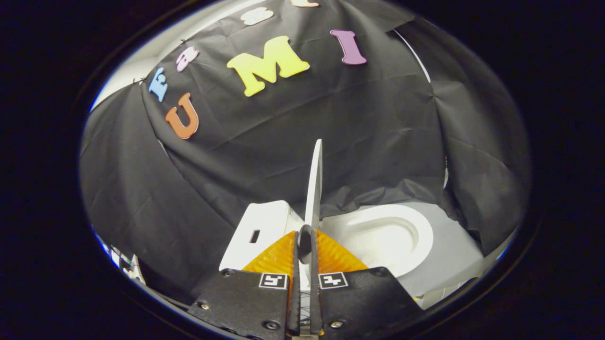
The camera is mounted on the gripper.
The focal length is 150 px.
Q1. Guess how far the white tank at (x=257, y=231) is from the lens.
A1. 442 millimetres

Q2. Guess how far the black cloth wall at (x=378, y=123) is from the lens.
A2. 855 millimetres

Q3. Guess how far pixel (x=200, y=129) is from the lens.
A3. 816 millimetres

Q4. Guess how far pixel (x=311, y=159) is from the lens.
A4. 1023 millimetres

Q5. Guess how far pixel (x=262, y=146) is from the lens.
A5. 945 millimetres

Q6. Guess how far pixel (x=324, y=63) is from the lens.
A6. 626 millimetres

